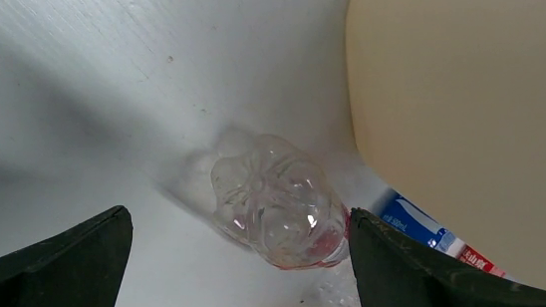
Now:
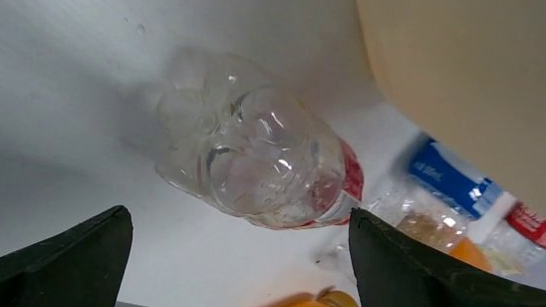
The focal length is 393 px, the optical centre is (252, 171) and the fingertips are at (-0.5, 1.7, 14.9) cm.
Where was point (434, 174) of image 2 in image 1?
[400, 226]
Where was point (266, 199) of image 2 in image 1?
[297, 243]
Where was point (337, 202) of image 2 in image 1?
[339, 246]
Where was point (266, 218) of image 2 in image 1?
[287, 259]
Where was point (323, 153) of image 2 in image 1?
[332, 209]
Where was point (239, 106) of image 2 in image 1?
[282, 174]
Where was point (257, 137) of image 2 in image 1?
[295, 197]
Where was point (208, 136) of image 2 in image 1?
[258, 195]
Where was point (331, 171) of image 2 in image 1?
[337, 222]
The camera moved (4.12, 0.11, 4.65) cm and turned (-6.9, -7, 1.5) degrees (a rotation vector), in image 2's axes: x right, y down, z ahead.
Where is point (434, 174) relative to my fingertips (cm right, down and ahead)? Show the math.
Same point in image 1: (400, 226)
Lens distortion: small
Without the rotation = (400, 226) rotated by (6.9, 7, -1.5) degrees = (457, 175)
Parallax in x = 457 - 434 = 23 px
Pixels from centre = 457 - 252 = 205 px
Depth = (focal length * move right - pixels from centre * move ahead) / parallax = (393 * 4.12 - 205 * 4.65) / 23 = (1619.16 - 953.25) / 23 = 665.91 / 23 = 29.0 cm
Right of the camera ≈ 13.6 cm
Down from the camera ≈ 0.3 cm
Offset = (right, down, depth) - fingertips = (13.6, 0.3, 29.0) - (-0.5, 1.7, 14.9) = (14.1, -1.4, 14.1) cm
If I closed now, would that point be between the fingertips? no
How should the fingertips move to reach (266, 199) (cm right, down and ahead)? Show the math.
Same point in image 1: (297, 243)
Lens distortion: small
Without the rotation = (297, 243) rotated by (6.9, 7, -1.5) degrees = (347, 194)
Parallax in x = 347 - 266 = 81 px
Pixels from centre = 347 - 252 = 95 px
Depth = (focal length * move right - pixels from centre * move ahead) / parallax = (393 * 4.12 - 95 * 4.65) / 81 = (1619.16 - 441.75) / 81 = 1177.41 / 81 = 14.5 cm
Right of the camera = (x - centre x) * depth / focal length = (266 - 252) * 14.5 / 393 = 0.5 cm
Down from the camera = (y - centre y) * depth / focal length = (199 - 171) * 14.5 / 393 = 1.0 cm
Offset = (right, down, depth) - fingertips = (0.5, 1.0, 14.5) - (-0.5, 1.7, 14.9) = (1.0, -0.7, -0.4) cm
If I closed now, would that point be between the fingertips? yes
